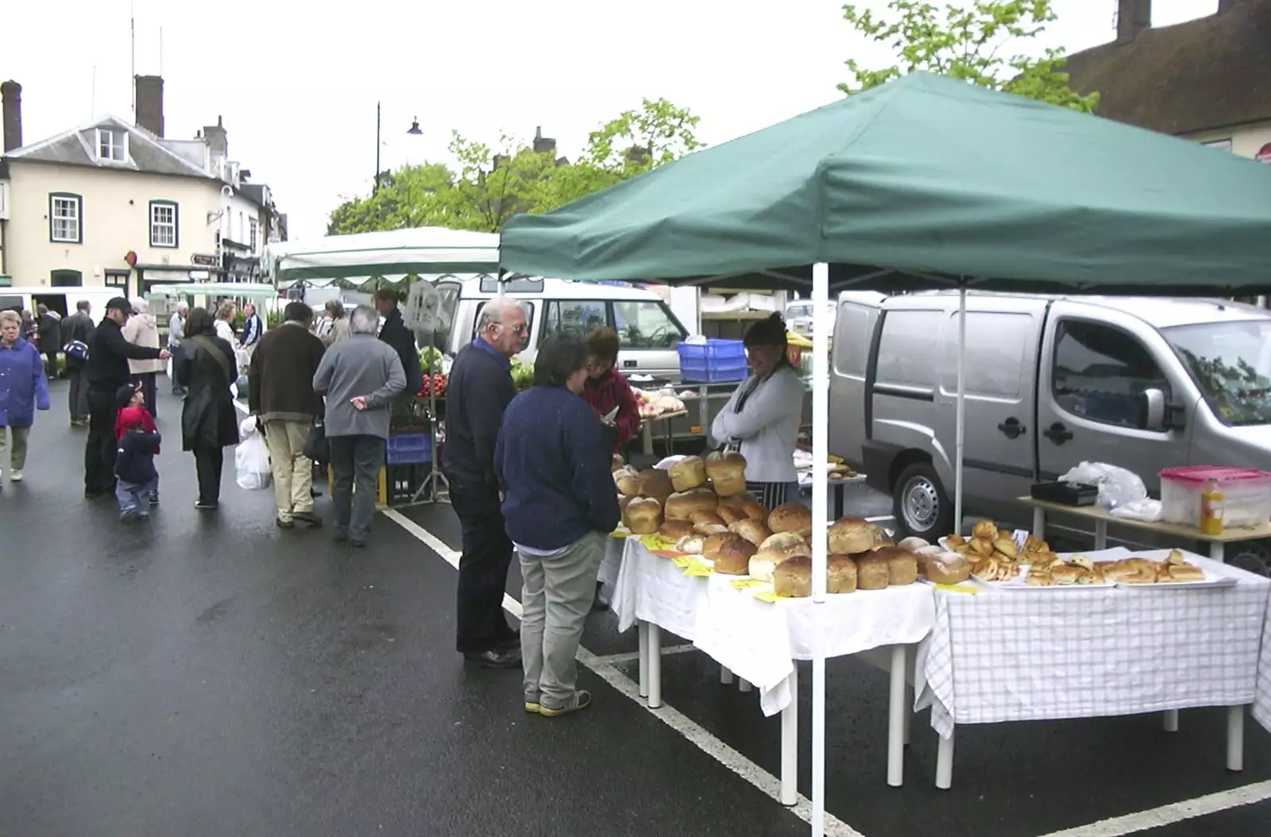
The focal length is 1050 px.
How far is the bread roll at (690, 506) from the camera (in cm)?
505.1
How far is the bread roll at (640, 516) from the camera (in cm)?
508.6
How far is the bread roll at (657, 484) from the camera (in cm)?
541.4
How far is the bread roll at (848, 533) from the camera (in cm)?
410.9
